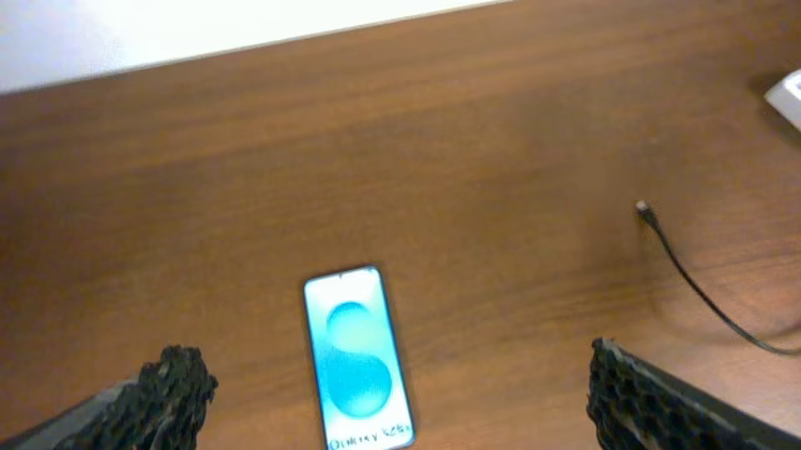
The horizontal offset in the image from the tool tip to the phone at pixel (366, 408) is 3.0 cm left.
Ignoring sideways offset, the phone is ahead of the fingertips along the gripper's pointing direction by 17.2 cm.
Pointing the TCP at the phone means moving it in the image down.
